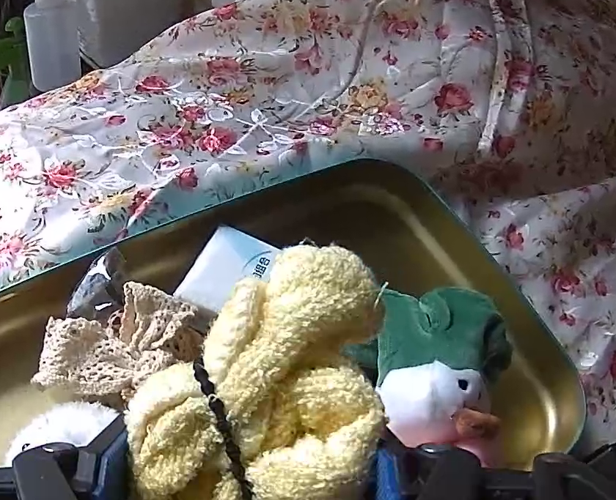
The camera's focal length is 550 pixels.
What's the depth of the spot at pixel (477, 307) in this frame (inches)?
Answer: 10.0 inches, roughly.
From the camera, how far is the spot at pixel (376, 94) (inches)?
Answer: About 15.1 inches.
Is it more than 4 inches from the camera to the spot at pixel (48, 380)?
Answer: yes
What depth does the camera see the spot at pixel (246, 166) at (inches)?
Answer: Maybe 12.7 inches.
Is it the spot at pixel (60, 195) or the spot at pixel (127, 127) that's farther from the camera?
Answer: the spot at pixel (127, 127)
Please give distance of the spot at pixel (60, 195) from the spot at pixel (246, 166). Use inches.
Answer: Roughly 4.6 inches.
